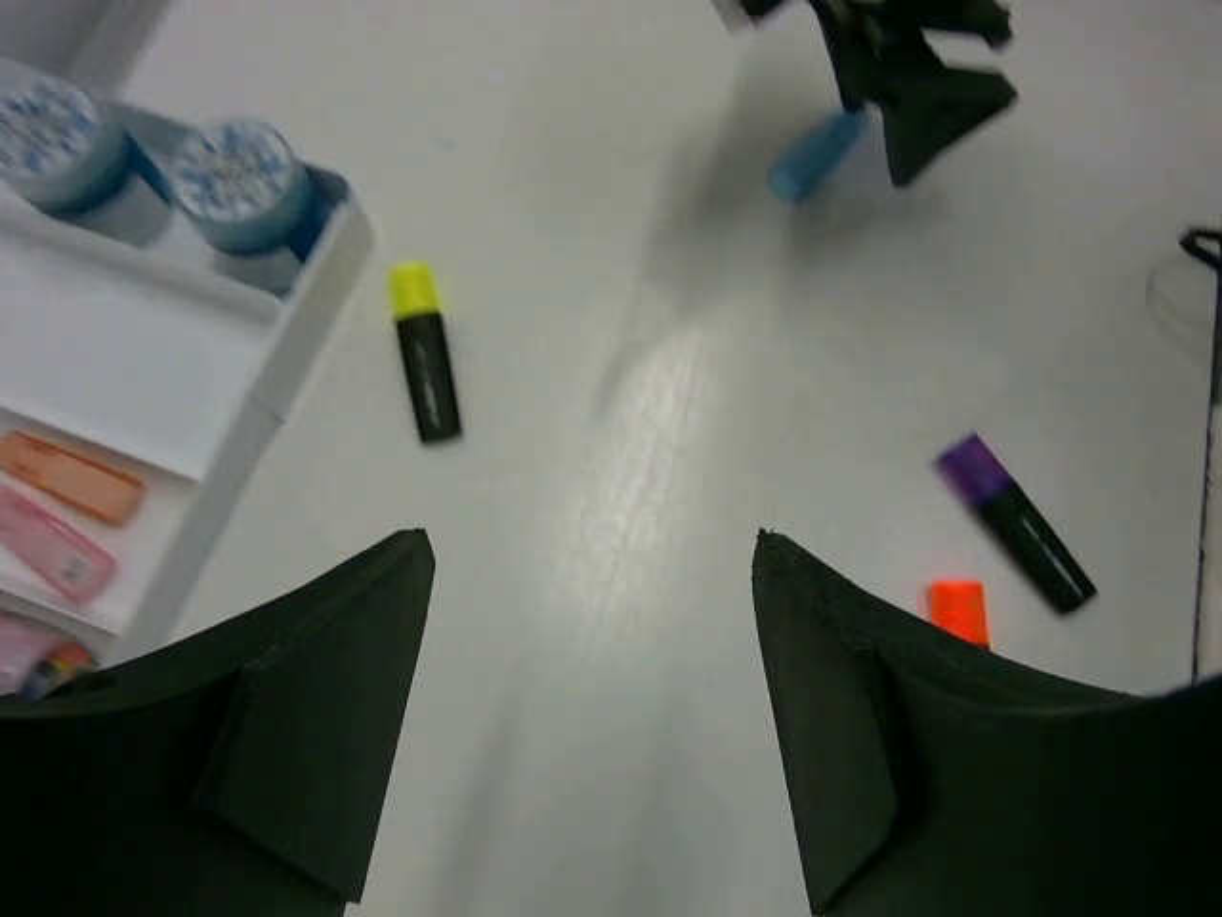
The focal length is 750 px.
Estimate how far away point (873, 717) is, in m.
0.08
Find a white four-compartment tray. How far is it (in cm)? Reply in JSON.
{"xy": [146, 362], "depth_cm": 41.9}
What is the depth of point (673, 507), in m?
0.41
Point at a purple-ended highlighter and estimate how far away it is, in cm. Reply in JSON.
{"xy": [969, 467], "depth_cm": 40.1}
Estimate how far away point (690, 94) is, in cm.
48.3
